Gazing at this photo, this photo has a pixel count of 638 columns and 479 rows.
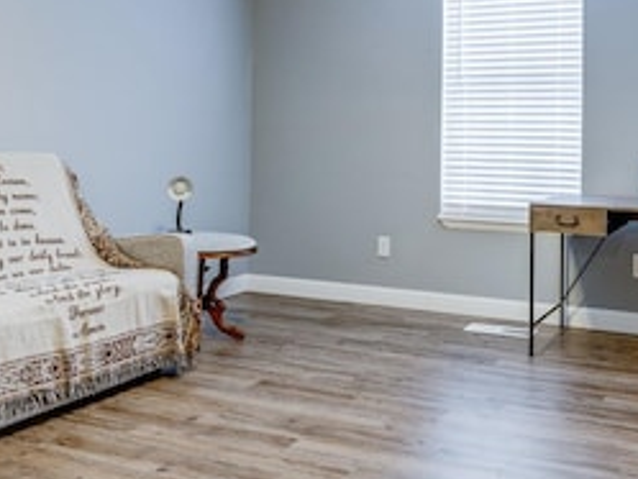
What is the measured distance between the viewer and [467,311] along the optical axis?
15.0 feet

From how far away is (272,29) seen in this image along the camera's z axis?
5.15 m

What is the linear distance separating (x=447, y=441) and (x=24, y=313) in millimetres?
1571

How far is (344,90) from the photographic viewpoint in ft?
16.1

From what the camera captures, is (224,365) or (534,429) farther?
(224,365)

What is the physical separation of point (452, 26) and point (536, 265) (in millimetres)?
1500

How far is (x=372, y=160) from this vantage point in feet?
15.9

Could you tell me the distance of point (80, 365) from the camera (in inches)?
127

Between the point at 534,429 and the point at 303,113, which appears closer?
the point at 534,429

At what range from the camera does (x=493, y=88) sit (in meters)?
4.37

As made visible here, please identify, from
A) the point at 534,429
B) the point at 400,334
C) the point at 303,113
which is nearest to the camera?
the point at 534,429

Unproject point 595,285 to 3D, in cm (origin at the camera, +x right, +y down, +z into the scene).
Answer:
(152, 26, 410)

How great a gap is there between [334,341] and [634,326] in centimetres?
160

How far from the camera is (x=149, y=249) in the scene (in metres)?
3.81

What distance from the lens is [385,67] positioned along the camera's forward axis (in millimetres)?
4737

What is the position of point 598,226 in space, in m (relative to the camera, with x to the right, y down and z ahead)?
(1.32, -0.05, 3.48)

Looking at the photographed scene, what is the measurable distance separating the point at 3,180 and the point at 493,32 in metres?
2.62

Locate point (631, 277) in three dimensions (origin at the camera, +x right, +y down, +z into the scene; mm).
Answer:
(1688, 213, 3991)

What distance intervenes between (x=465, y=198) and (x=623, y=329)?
1.18 metres

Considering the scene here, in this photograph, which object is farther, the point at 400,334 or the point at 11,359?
the point at 400,334

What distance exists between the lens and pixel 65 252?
372cm

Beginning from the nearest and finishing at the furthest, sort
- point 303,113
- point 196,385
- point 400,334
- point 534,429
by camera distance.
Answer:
point 534,429
point 196,385
point 400,334
point 303,113

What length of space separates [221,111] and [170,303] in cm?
182
